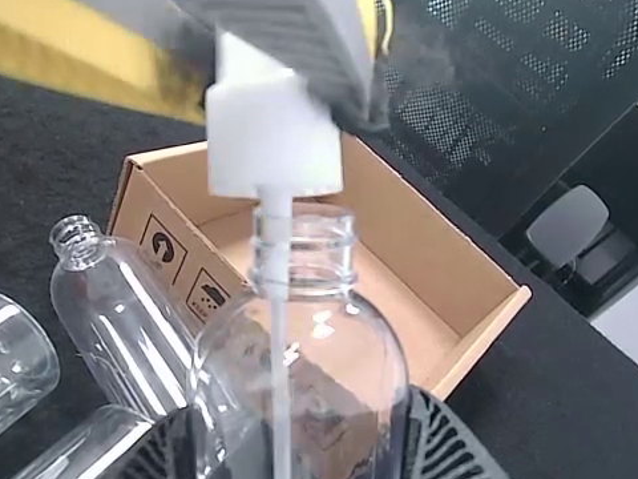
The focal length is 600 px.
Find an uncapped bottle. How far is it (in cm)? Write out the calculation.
Position in the image: (109, 301)
Opposite edges: (74, 343), (165, 285)
Size in the image = sqrt((165 - 74)^2 + (343 - 285)^2) = 108 px
Real size: about 4.2 cm
Distance from the camera = focal length * real size / size in the image = 600 * 4.2 / 108 = 23.3 cm
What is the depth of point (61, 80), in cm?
9.2
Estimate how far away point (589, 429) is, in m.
0.364
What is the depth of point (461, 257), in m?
0.348
